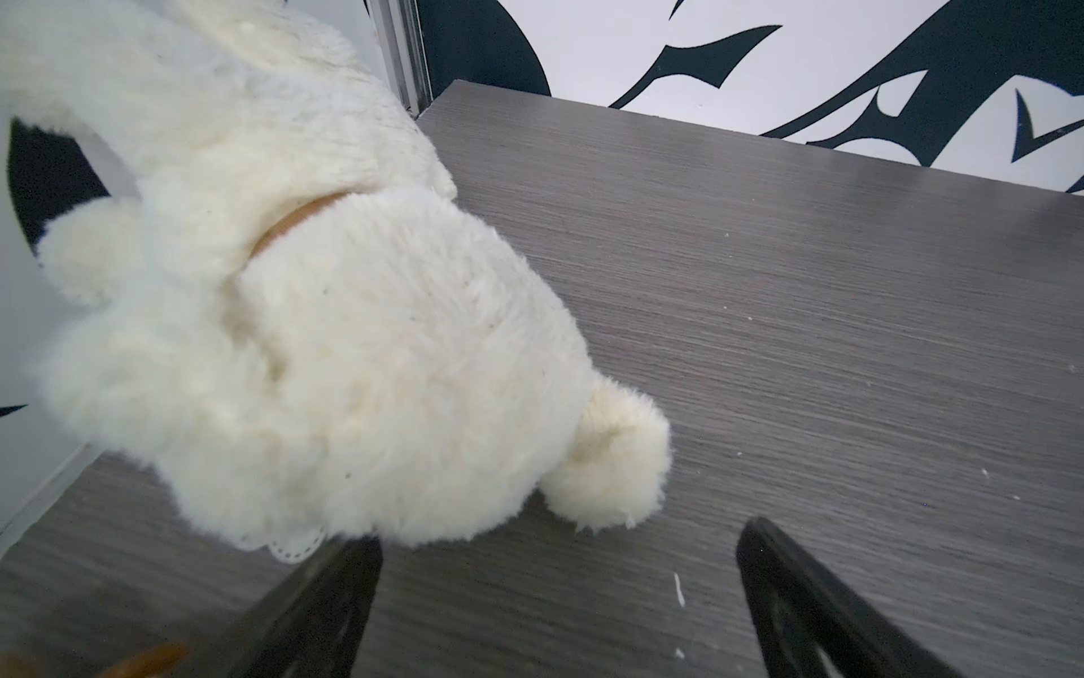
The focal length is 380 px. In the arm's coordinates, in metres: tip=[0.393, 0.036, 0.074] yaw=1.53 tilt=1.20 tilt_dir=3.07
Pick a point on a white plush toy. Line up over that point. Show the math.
White plush toy: at (318, 349)
Where the gripper would land: (538, 590)
Gap right in the picture: about -0.054 m
Gap up in the picture: about 0.027 m
Picture right, in the arm's axes = (cos(yaw), sin(yaw)) = (cos(1.53), sin(1.53)) = (0.041, 0.999)
Picture up, in the arm's axes = (-sin(yaw), cos(yaw)) = (-0.999, 0.041)
Move = gap right * picture right + gap up * picture up = -0.054 * (0.041, 0.999) + 0.027 * (-0.999, 0.041) = (-0.029, -0.053) m
Target = tip + move = (0.393, 0.036) + (-0.029, -0.053) = (0.364, -0.017) m
Distance to move = sqrt((-0.029)^2 + (-0.053)^2) = 0.060 m
Already lined up (within 0.02 m)? 0.060 >= 0.02, so no
